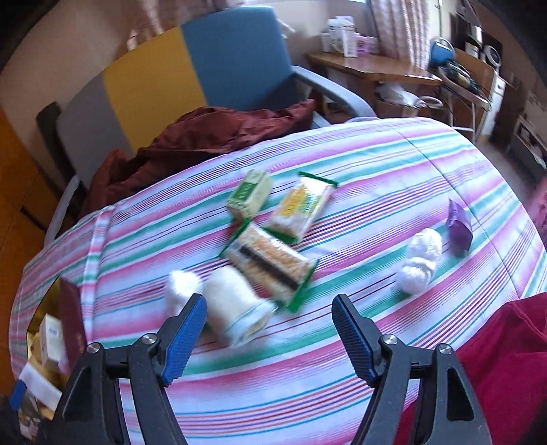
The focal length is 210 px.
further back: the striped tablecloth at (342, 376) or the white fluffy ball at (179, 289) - the white fluffy ball
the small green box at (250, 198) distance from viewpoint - 26.2 centimetres
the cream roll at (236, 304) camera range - 18.1 centimetres
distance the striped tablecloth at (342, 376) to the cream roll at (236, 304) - 12.4 centimetres
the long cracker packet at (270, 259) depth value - 22.5 centimetres
